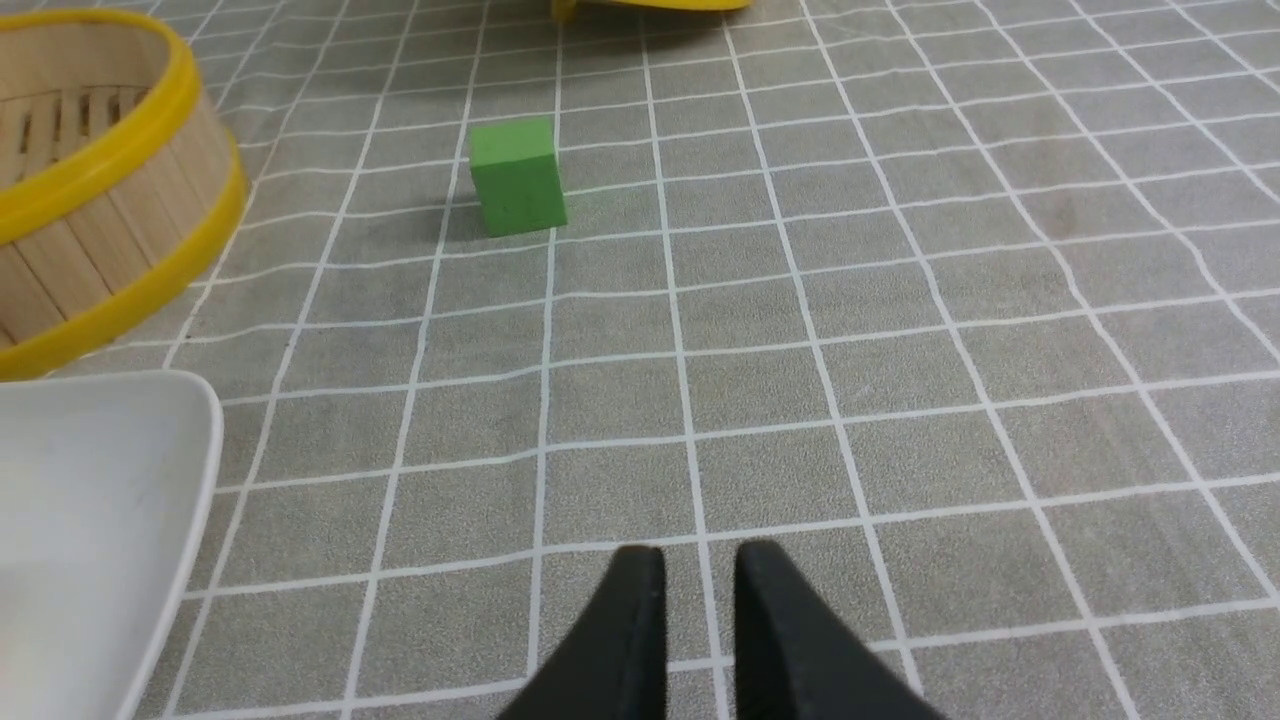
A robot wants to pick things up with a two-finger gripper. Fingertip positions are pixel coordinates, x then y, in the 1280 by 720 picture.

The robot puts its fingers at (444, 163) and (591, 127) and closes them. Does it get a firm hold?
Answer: No

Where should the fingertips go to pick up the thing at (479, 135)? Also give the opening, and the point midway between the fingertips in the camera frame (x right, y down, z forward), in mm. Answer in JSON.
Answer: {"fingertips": [[459, 206], [586, 185]], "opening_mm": 58, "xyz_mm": [-61, -82, 408]}

